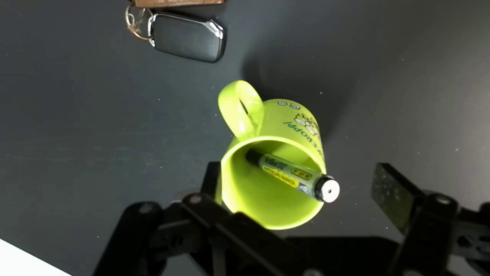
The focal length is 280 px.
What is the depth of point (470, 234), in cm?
11.1
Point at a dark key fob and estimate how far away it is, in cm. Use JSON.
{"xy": [188, 37], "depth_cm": 26.3}
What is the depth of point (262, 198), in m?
0.25
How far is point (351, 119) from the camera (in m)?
0.28
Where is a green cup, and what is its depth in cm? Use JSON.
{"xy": [273, 125], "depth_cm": 21.4}
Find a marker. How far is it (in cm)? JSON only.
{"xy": [317, 184], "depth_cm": 18.9}
